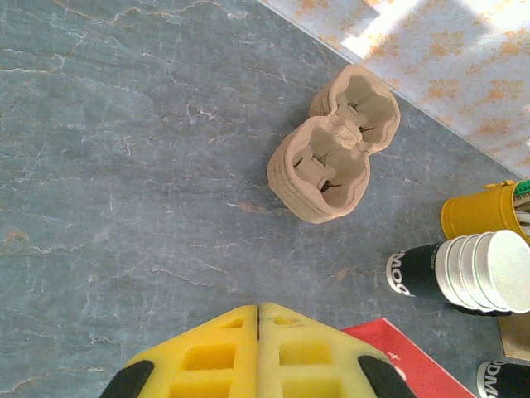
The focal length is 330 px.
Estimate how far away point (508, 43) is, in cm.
47.4
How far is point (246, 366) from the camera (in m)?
0.06
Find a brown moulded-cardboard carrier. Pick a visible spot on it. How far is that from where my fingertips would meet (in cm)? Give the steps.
Where the fingertips would meet: at (265, 320), depth ≈ 9.4 cm
Brown moulded-cardboard carrier: at (319, 167), depth ≈ 41.4 cm
Forward = object depth − fingertip depth = 41.4 − 9.4 = 32.0 cm
Right of the fingertips ≈ 7.3 cm
Down from the fingertips ≈ -7.5 cm
Total distance = √(forward² + right² + down²) = √(32.0² + 7.3² + (-7.5)²) = 33.7 cm
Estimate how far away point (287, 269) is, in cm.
41.8
